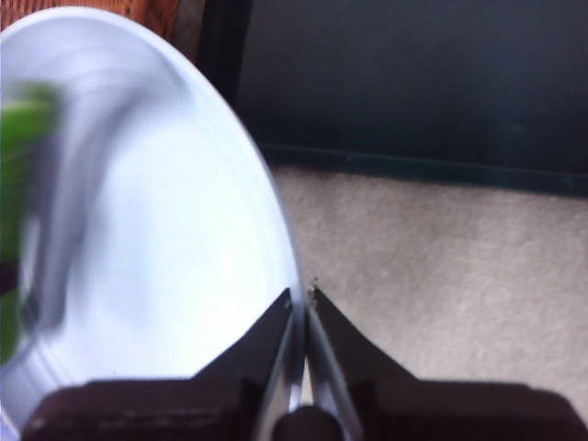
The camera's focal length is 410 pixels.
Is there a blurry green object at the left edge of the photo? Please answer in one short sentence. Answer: Yes, a blurry green object is visible at the left edge.
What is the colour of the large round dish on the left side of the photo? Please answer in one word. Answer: White
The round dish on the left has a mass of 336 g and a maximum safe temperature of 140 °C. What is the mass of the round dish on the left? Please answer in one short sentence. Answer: The mass of the round dish is 336 g.
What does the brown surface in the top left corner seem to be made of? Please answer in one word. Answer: Wood
Need depth of point (105, 309) from the camera. Answer in a sentence. Answer: Relative to the camera, point (105, 309) sits at a depth of 18.9 centimeters.
